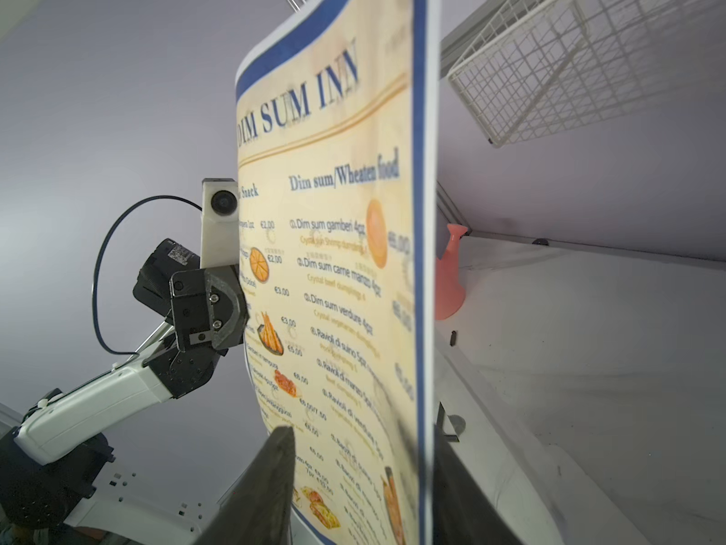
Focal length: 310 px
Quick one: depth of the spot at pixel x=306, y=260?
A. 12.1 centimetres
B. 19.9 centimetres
A
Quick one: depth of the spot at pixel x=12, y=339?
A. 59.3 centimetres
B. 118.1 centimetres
A
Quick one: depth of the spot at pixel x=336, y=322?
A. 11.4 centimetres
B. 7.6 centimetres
A
